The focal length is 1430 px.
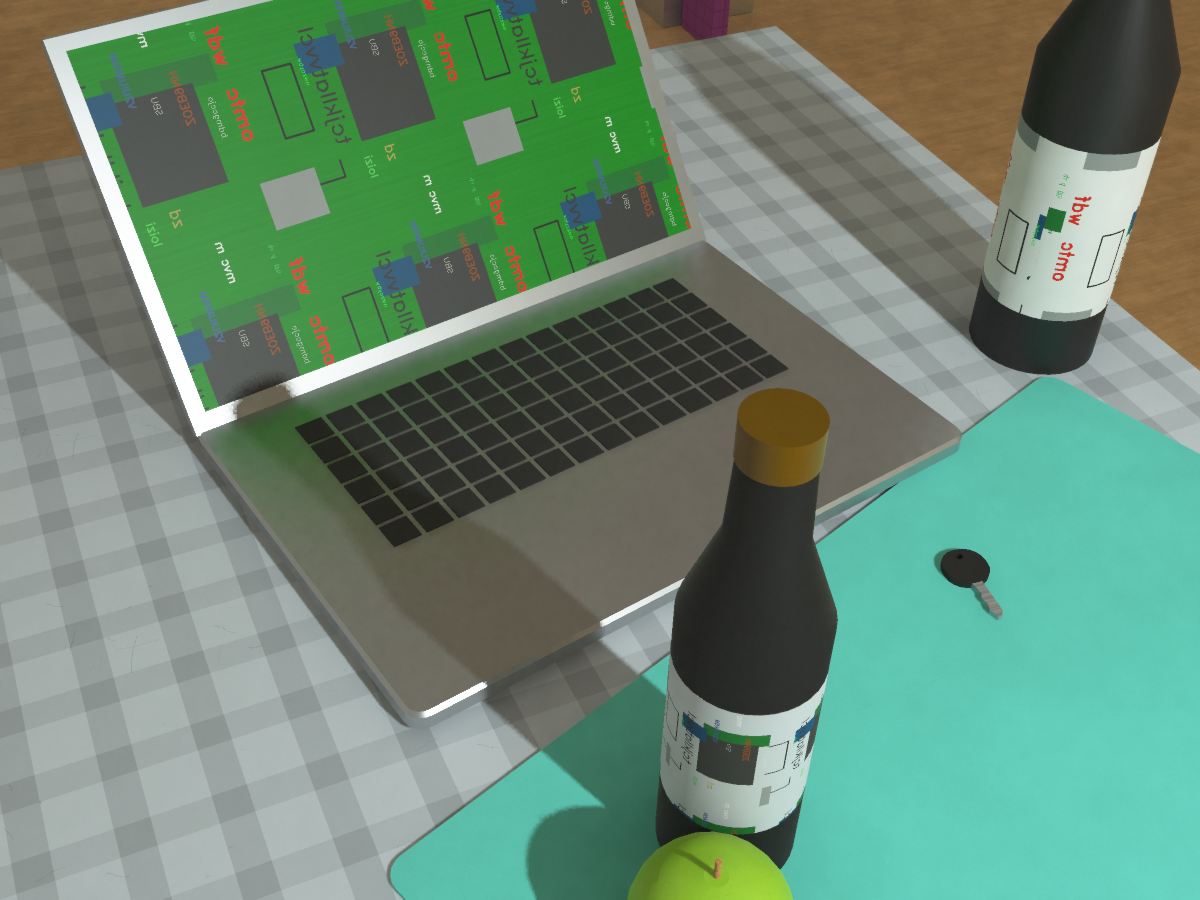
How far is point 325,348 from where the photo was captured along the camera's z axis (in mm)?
817

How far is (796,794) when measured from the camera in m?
0.568

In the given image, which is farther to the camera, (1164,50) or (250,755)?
(1164,50)

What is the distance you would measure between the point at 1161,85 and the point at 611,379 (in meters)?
0.333

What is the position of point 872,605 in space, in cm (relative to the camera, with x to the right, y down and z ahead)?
(13.7, 7.8, 71.6)

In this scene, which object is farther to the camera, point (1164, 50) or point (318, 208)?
point (318, 208)

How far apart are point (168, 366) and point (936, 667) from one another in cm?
43.3

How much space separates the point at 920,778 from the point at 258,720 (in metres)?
0.301

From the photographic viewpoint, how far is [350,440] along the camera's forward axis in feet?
2.562

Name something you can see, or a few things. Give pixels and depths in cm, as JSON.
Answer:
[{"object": "key", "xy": [970, 575], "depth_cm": 72.9}, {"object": "laptop", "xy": [452, 315], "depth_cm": 85.5}]

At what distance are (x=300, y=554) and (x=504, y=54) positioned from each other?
1.116 feet

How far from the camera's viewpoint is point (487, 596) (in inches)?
27.49

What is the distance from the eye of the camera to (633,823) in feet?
2.025

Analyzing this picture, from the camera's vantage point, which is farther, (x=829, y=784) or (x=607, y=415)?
(x=607, y=415)

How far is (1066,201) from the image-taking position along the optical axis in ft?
2.587

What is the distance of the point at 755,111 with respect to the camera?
1105 millimetres

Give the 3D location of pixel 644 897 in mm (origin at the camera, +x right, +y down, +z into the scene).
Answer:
(17, 167, 535)

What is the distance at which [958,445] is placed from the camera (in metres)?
0.800
